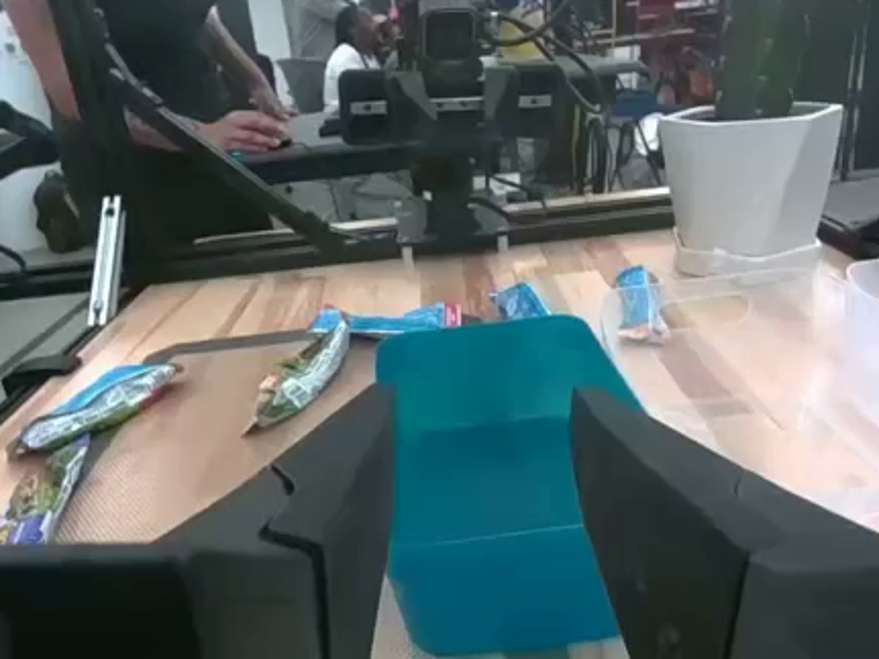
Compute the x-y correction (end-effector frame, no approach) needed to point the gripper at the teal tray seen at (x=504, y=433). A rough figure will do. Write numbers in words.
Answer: Four centimetres right, seventeen centimetres down
